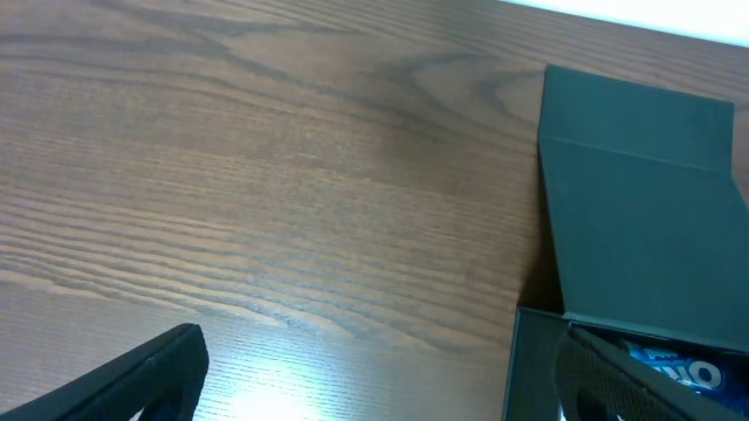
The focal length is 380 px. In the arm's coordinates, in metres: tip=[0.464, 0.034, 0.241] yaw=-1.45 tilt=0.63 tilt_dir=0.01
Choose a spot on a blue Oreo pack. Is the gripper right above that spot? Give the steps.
Blue Oreo pack: at (706, 375)
Where the gripper would land: (355, 294)
Error right in the image ≈ 0.283 m
Error up in the image ≈ -0.063 m
Image right, in the arm's axes = (cos(yaw), sin(yaw)) = (cos(-1.45), sin(-1.45)) = (0.121, -0.993)
Image up, in the arm's axes = (-sin(yaw), cos(yaw)) = (0.993, 0.121)
Move = error right × image right + error up × image up = 0.283 × (0.121, -0.993) + (-0.063) × (0.993, 0.121) = (-0.028, -0.289) m
Target = tip + move = (0.464, 0.034) + (-0.028, -0.289) = (0.436, -0.255) m
Length of the move = √((-0.028)² + (-0.289)²) = 0.290 m
Lined up (within 0.02 m)? 0.290 ≥ 0.02, so no
